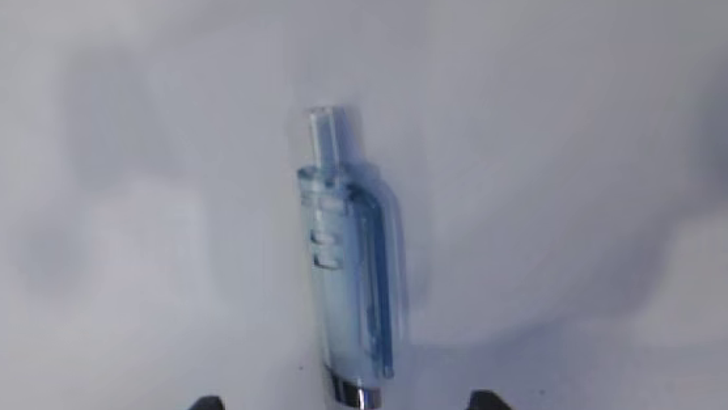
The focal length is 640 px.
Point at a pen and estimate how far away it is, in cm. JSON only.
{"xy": [341, 214], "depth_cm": 12.4}
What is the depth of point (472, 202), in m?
0.130
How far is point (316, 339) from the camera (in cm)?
14.3
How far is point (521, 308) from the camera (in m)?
0.137
